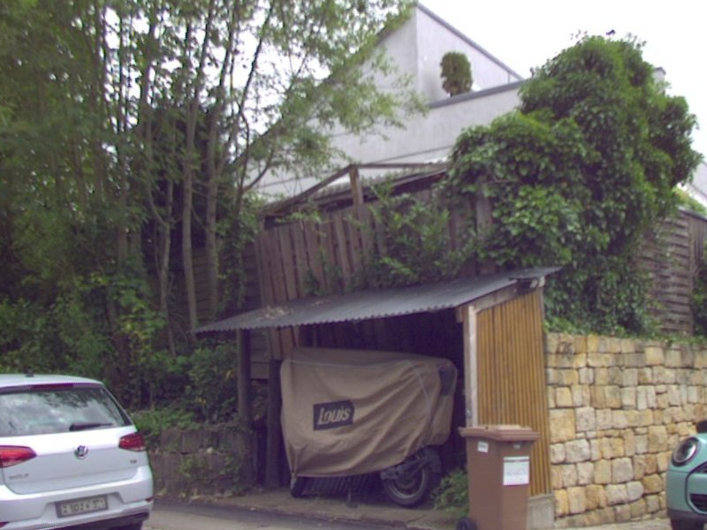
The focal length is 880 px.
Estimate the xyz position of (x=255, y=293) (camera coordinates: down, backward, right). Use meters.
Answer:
(0.36, -11.45, -1.27)

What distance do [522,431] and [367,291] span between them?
10.8 feet

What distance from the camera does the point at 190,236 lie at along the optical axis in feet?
38.0

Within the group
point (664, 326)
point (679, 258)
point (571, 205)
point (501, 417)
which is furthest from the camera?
point (679, 258)

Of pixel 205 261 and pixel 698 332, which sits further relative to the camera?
pixel 205 261

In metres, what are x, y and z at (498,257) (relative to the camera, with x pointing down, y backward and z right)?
(-0.07, -9.09, 1.49)

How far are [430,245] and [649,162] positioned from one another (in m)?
2.75

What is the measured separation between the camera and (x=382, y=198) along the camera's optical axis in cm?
1069

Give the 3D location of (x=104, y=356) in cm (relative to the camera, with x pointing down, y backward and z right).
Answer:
(116, -1147, -326)

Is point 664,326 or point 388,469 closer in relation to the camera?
point 388,469

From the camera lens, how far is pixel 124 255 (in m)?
11.4

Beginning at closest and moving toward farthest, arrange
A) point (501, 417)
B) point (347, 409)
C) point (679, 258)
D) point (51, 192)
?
point (501, 417)
point (347, 409)
point (679, 258)
point (51, 192)

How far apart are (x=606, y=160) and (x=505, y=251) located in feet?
5.48

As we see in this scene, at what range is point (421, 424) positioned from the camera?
7.89m

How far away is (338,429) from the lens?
8377mm

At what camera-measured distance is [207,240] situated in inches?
466

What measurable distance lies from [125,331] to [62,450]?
4.86 metres

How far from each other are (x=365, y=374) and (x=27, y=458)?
10.9 feet

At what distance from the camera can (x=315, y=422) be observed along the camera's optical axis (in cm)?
854

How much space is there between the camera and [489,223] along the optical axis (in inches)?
359

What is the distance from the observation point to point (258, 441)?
10.0 metres

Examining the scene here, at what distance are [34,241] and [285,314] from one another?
6.61 m

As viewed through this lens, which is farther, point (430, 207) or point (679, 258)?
point (679, 258)
